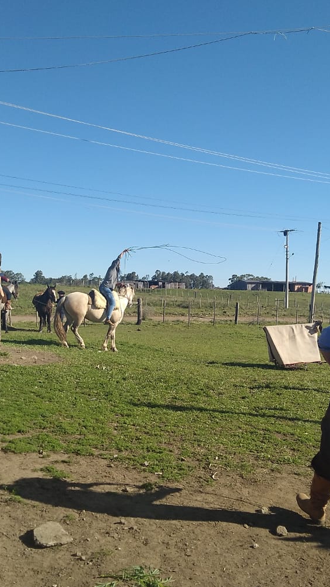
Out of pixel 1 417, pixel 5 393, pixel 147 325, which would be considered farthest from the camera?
pixel 147 325

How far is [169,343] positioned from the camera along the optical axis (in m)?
23.1

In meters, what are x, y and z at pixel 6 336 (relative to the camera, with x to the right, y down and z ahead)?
(-6.55, 1.81, 21.15)

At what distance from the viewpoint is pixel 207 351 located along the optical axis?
21.0 metres

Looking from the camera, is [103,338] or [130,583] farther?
[103,338]

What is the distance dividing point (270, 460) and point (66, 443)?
3.05 m

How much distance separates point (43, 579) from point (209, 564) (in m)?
1.42

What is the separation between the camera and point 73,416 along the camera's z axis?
893cm

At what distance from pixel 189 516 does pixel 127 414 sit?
13.5 feet

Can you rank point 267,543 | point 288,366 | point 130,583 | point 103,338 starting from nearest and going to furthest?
point 130,583, point 267,543, point 288,366, point 103,338

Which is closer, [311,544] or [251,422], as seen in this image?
[311,544]

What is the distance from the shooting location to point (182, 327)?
110 feet

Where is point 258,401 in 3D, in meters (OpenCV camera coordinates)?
(2.09, 2.42, 11.18)

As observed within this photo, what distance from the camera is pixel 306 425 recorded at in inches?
368

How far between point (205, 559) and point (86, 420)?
4.67m

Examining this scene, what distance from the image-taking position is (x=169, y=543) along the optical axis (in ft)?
15.3

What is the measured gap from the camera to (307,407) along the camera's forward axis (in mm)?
10900

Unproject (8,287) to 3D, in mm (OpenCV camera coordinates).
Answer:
(-6907, -228, 22678)

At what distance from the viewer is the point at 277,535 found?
488 centimetres

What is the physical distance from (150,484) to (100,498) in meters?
0.70

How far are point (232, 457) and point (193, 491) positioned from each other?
1.46 m

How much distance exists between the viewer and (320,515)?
5.17 metres

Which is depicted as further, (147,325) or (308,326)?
(147,325)
